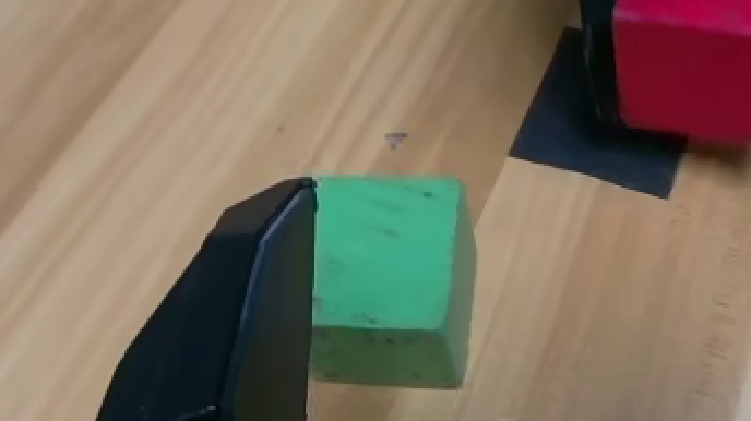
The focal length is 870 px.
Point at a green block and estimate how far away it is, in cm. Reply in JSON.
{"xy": [389, 275], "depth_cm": 20.1}
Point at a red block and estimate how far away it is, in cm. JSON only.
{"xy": [704, 31], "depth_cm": 20.9}
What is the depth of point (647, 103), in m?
0.235
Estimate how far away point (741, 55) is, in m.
0.209
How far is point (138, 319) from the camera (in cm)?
24.2
